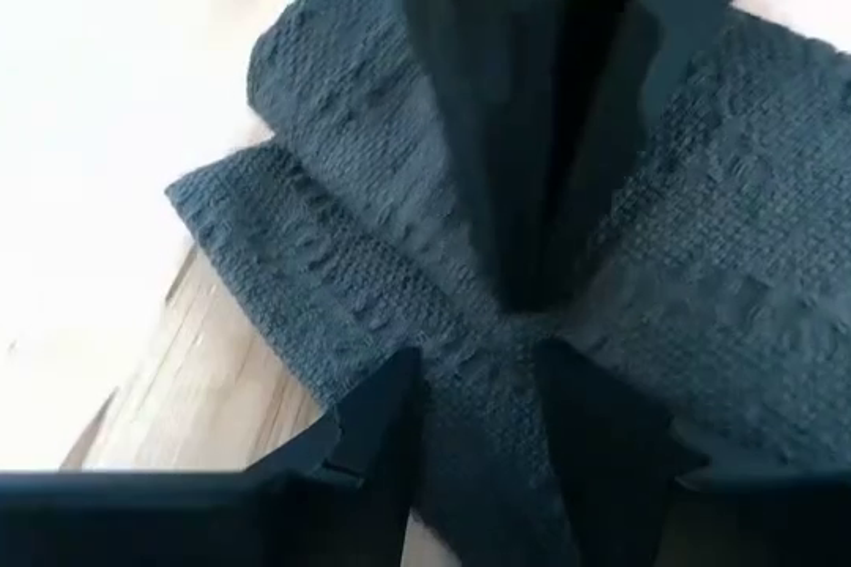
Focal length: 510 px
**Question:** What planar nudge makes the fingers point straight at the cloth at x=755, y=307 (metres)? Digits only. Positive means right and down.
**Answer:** (+0.046, -0.022)

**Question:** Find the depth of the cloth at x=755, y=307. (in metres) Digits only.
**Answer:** 0.089

